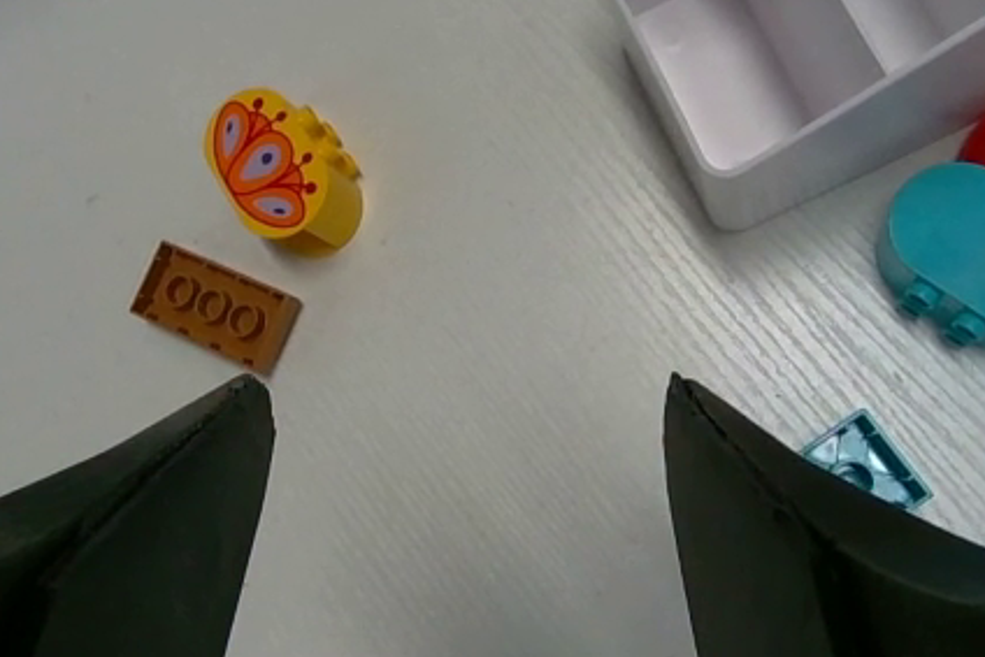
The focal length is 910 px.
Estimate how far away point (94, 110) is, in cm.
39.9
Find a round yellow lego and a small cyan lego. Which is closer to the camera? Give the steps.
Round yellow lego: pixel (289, 179), depth ≈ 33.0 cm
Small cyan lego: pixel (853, 449), depth ≈ 27.4 cm
Comparison: 27.4 < 33.0
Answer: small cyan lego
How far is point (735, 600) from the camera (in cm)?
10.6
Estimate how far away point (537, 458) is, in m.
0.318
